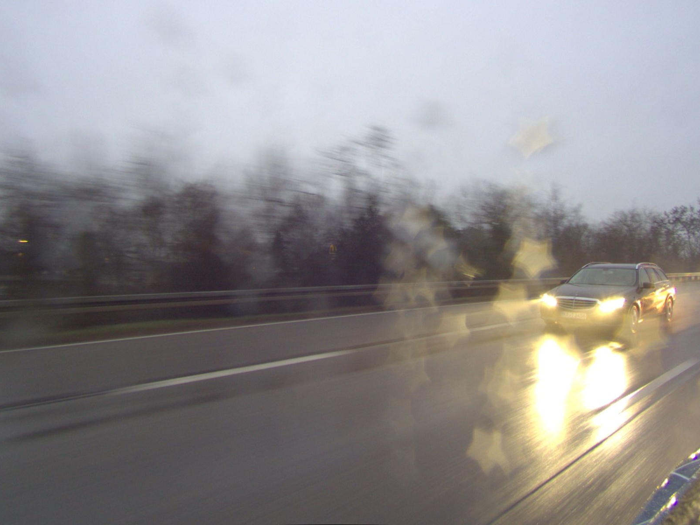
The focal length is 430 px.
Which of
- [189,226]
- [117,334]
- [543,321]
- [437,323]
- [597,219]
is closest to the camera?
[117,334]

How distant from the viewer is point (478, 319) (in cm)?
1107

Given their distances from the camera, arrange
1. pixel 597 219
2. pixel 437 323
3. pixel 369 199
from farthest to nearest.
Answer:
1. pixel 597 219
2. pixel 369 199
3. pixel 437 323

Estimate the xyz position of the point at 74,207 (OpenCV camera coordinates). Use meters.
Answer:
(-7.15, -1.37, 11.03)

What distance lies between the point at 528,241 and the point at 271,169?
20663 millimetres

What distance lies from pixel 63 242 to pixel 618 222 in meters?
43.6

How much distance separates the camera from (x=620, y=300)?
9.35m

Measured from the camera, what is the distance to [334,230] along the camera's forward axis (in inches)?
717

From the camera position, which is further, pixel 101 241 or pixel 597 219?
pixel 597 219

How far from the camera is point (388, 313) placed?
12.1 meters

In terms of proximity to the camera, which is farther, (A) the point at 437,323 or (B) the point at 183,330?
(A) the point at 437,323

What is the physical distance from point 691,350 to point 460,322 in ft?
14.4

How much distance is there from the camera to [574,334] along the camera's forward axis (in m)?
9.58

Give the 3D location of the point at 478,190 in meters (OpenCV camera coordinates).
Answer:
(7.82, -4.19, 26.68)

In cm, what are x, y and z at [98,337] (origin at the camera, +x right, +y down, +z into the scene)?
(-466, 134, 792)

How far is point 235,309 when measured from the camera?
12.6 meters

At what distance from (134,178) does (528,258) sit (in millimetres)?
21072

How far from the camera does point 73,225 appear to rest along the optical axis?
10.6m

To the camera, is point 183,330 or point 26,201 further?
point 26,201

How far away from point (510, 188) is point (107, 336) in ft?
80.6

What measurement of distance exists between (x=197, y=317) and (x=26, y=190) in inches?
213

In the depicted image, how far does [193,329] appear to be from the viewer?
9.06 metres

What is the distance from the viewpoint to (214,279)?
1249cm
